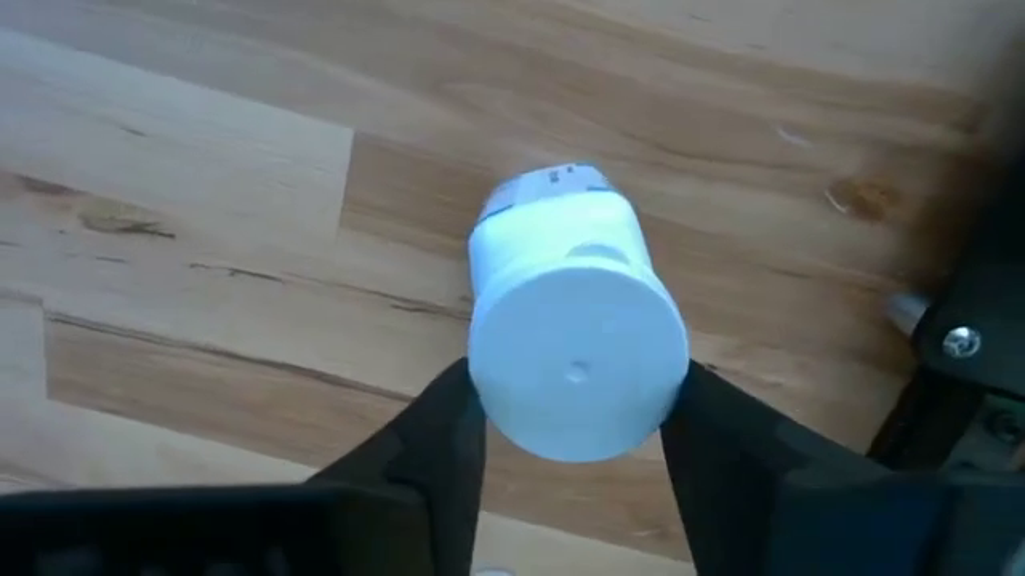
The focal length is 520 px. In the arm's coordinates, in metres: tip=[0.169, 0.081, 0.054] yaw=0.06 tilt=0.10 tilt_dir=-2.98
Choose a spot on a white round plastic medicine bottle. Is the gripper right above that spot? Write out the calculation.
White round plastic medicine bottle: pixel (577, 338)
Where the gripper would land: (573, 377)
Offset right in the image ≈ 0.000 m
Offset up in the image ≈ 0.016 m
Image right, in the arm's axes = (cos(yaw), sin(yaw)) = (cos(0.06), sin(0.06)) = (0.998, 0.060)
Image up, in the arm's axes = (-sin(yaw), cos(yaw)) = (-0.060, 0.998)
Move = offset right × image right + offset up × image up = 0.000 × (0.998, 0.060) + 0.016 × (-0.060, 0.998) = (-0.001, 0.016) m
Target = tip + move = (0.169, 0.081) + (-0.001, 0.016) = (0.168, 0.097) m
Distance to move = √((-0.001)² + 0.016²) = 0.016 m
Lined up (within 0.02 m)? 0.016 < 0.02, so yes
